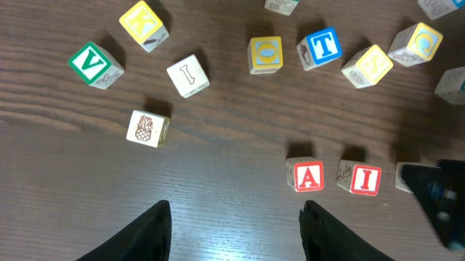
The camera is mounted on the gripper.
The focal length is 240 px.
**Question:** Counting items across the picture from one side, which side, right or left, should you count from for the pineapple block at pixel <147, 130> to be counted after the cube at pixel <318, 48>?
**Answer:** right

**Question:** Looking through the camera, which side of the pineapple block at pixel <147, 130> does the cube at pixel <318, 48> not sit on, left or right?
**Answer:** left

